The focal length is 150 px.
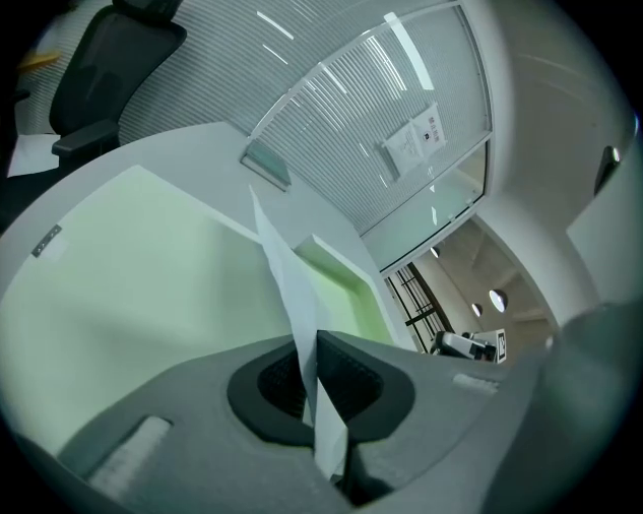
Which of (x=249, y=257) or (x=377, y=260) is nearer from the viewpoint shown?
(x=249, y=257)

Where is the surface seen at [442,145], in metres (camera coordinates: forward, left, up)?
(0.791, -0.875, 0.802)

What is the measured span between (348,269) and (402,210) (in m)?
1.181

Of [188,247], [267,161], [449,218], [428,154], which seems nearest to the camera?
[188,247]

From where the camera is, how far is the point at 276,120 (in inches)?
21.93

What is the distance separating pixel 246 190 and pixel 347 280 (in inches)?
12.43

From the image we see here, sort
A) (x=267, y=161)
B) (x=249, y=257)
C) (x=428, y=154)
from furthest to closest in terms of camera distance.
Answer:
1. (x=428, y=154)
2. (x=267, y=161)
3. (x=249, y=257)

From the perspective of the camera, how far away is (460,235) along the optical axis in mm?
3564

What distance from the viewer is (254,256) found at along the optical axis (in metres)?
0.220

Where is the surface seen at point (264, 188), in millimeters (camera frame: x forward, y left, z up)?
(387, 157, 190)

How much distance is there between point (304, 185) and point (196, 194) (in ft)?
2.043

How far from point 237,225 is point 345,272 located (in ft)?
0.776

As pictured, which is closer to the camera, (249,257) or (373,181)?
(249,257)

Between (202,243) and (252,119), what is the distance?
0.738 m

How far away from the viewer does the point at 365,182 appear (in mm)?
934

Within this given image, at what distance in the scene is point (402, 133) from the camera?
70.6cm

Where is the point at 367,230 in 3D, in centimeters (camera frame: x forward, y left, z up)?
(128.4, -39.4, 23.3)

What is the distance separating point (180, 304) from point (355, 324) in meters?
0.300

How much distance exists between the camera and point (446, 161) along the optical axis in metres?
0.902

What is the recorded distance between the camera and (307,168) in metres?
0.778

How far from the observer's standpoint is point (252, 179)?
0.365 m

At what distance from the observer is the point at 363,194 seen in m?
1.005
